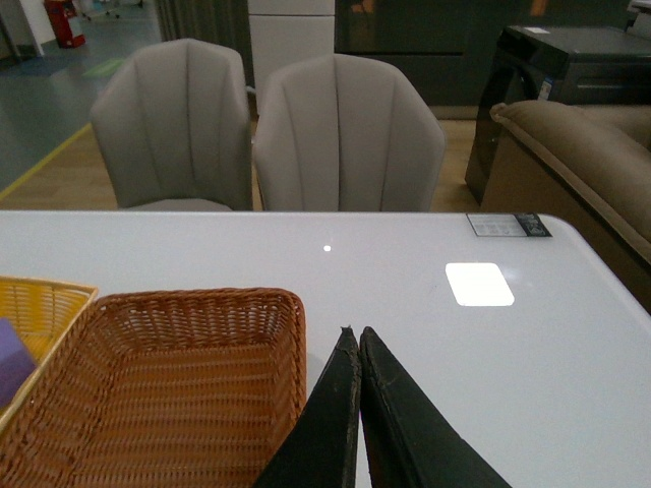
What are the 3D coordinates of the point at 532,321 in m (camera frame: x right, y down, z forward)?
(0.286, 0.101, 0.556)

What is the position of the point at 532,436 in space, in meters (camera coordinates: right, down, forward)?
(0.219, 0.199, 0.425)

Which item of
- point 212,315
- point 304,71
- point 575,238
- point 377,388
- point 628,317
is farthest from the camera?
point 304,71

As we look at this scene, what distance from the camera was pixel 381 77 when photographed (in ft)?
3.044

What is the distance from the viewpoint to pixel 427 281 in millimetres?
616

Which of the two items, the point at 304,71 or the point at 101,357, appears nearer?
the point at 101,357

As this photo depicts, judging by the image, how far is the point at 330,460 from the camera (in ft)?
0.197

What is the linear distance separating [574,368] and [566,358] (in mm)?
15

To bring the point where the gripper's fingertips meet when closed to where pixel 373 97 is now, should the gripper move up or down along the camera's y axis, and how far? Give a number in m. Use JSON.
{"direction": "up", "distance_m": 0.374}

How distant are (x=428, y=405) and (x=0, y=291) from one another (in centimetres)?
56.6

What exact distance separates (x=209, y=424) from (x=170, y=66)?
37.13 inches

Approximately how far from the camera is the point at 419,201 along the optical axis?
0.985 metres

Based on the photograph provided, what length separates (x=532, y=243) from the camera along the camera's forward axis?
2.311 feet

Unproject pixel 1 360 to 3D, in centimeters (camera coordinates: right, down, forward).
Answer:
(-30.9, 10.6, 38.2)

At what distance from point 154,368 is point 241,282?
0.603ft

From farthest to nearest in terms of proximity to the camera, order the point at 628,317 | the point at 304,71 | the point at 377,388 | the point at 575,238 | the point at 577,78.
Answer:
1. the point at 577,78
2. the point at 304,71
3. the point at 575,238
4. the point at 628,317
5. the point at 377,388

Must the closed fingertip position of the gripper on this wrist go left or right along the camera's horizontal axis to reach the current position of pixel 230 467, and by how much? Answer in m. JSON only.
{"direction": "left", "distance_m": 0.093}

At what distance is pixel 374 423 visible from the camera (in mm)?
79

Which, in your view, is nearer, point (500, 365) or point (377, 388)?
point (377, 388)

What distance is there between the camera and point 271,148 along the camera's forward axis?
35.21 inches

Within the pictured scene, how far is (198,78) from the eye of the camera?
102.0 centimetres

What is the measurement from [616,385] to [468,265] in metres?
0.248

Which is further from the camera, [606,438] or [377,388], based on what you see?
[606,438]

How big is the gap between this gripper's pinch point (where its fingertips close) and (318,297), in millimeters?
470

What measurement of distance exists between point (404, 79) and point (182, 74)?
559 mm

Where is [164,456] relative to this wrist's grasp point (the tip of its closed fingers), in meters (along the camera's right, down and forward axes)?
(-0.156, 0.168, 0.267)

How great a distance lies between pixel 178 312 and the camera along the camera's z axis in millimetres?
450
